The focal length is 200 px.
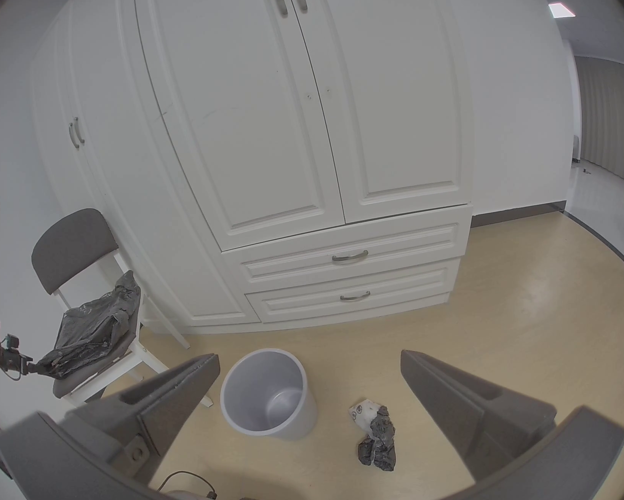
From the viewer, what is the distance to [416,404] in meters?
0.46

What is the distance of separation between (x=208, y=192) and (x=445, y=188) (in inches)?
26.27

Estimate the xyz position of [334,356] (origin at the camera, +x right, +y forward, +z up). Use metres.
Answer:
(0.087, 0.678, -0.395)

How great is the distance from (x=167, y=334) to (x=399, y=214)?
130.9 centimetres

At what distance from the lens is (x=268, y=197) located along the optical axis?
1.689 ft

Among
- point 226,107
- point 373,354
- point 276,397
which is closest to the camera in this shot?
point 226,107

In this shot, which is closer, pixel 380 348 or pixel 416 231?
pixel 416 231

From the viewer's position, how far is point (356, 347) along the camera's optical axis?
2.256 feet

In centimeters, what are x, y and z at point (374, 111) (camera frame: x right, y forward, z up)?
(14.8, 39.7, 32.2)

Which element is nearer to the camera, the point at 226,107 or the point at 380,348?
the point at 226,107

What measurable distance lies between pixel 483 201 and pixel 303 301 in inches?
52.00

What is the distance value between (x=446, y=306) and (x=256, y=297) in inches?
30.91

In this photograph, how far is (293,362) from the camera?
18.24 inches

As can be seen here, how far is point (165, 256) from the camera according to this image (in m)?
0.62

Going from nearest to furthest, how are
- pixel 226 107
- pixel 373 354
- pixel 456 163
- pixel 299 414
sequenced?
pixel 299 414
pixel 226 107
pixel 456 163
pixel 373 354

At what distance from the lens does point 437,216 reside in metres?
0.52

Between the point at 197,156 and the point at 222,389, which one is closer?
the point at 222,389

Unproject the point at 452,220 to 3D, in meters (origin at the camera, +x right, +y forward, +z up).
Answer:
(0.425, 0.521, 0.091)

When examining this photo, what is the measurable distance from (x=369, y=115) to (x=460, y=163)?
0.29m

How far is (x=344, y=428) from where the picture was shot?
1.487 feet

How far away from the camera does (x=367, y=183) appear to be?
494 millimetres

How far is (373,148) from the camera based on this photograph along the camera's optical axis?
0.44m

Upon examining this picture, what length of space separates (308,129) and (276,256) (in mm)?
370
